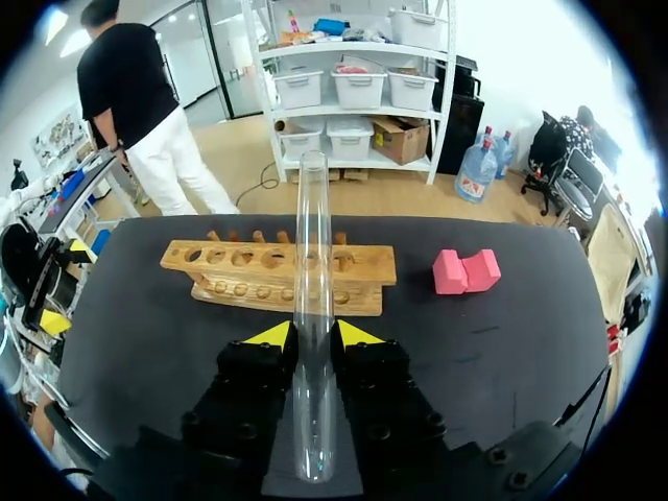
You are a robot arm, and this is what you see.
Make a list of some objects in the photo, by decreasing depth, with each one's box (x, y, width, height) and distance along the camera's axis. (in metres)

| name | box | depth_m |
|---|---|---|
| white storage shelf | [283, 137, 148, 35] | 1.456 |
| white plastic storage bin | [279, 117, 46, 43] | 1.413 |
| white plastic storage bin | [327, 117, 47, 44] | 1.307 |
| brown cardboard box | [372, 116, 58, 49] | 1.254 |
| white storage shelf | [271, 89, 171, 31] | 1.168 |
| large plastic water bottle | [455, 139, 43, 63] | 1.164 |
| white plastic storage bin | [273, 70, 51, 40] | 1.063 |
| white plastic storage bin | [332, 71, 55, 39] | 1.000 |
| white plastic storage bin | [388, 69, 49, 43] | 0.978 |
| pink block | [461, 249, 40, 43] | 0.216 |
| pink block | [432, 249, 37, 45] | 0.215 |
| wooden test tube rack | [161, 232, 236, 84] | 0.183 |

